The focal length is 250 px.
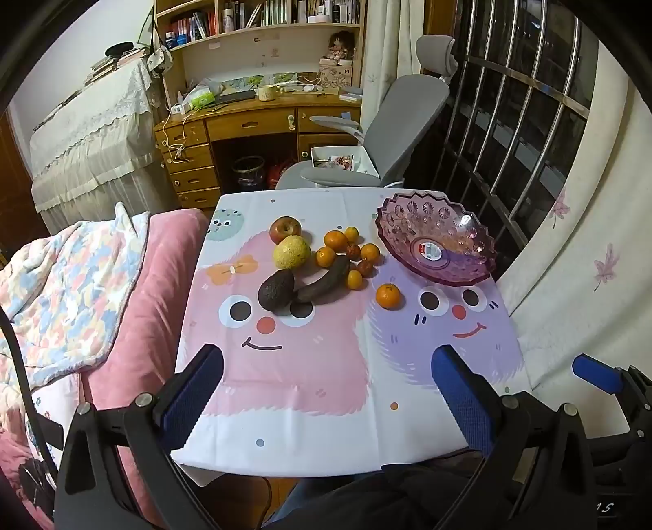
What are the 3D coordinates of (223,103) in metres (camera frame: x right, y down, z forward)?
(-0.573, -0.981, 1.091)

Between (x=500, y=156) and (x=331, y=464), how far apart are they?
84.0 cm

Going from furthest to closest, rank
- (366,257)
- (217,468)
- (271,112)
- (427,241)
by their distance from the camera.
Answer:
(271,112) > (427,241) > (366,257) > (217,468)

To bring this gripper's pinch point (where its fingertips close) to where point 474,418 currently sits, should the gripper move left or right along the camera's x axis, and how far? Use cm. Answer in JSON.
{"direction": "right", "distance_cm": 5.4}

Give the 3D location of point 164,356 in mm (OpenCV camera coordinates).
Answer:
(-445, 219, 569)

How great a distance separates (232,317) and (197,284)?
0.117 metres

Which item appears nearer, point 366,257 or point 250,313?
point 250,313

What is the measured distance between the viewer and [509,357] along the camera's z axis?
0.380 metres

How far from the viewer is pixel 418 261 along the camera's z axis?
0.514 m

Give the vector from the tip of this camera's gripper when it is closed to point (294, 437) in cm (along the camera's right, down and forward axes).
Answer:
(-4.5, 20.4, 18.7)

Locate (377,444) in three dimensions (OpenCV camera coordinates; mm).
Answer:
(79, 251, 310)

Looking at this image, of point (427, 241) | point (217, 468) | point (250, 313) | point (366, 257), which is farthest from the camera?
point (427, 241)

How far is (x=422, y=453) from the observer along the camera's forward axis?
0.296 metres

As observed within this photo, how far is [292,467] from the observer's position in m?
0.289

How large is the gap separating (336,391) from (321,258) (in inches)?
9.60

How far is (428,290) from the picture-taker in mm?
473

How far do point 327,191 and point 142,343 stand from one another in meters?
0.654

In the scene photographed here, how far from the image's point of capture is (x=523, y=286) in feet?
1.252

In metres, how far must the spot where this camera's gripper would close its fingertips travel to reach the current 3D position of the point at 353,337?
0.297

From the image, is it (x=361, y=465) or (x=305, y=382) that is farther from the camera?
(x=305, y=382)

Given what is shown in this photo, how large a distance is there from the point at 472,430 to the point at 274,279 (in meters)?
0.383

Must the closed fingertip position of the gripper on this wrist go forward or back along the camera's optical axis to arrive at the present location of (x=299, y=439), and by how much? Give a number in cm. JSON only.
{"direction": "forward", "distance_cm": 18.5}

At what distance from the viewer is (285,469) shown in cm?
28.7

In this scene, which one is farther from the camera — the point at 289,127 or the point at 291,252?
the point at 289,127

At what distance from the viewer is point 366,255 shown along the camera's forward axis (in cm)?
49.0

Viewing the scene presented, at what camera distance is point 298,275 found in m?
0.490

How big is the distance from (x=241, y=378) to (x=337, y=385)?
0.155m
